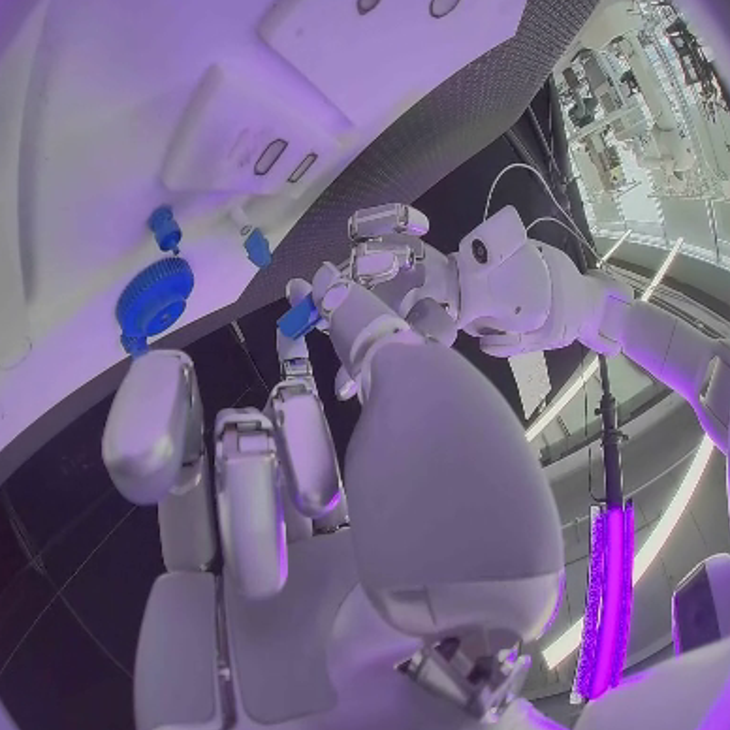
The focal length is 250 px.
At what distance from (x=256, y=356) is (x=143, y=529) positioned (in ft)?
2.128

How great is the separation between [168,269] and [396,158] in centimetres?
26.3

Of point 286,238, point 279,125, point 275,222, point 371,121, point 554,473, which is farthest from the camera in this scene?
point 554,473

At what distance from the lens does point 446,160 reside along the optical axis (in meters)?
0.403

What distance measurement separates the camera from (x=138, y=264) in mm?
109

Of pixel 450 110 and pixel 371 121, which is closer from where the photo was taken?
pixel 371 121

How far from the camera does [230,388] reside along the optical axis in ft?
2.731

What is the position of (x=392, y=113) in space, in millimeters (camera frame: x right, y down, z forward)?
(24, -164, 169)

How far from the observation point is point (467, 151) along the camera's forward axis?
415 mm

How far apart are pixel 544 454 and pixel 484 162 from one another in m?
3.349

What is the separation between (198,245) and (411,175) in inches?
13.43

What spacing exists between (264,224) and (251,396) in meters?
0.799

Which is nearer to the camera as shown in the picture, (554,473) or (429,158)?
(429,158)

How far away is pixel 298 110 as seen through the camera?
0.106 m

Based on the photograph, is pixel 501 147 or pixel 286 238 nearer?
pixel 286 238

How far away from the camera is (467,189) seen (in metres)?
0.596

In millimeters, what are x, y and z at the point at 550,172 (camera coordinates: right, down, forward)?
(465, -392, 472)

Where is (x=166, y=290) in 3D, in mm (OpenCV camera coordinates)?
(-130, -41, 133)

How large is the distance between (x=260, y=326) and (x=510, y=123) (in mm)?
945

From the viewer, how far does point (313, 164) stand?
15.8 centimetres

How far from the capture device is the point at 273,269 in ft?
1.081

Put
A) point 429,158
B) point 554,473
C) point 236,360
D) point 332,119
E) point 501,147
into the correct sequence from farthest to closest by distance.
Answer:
point 554,473 → point 236,360 → point 501,147 → point 429,158 → point 332,119

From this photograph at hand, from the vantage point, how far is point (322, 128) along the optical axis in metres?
0.134
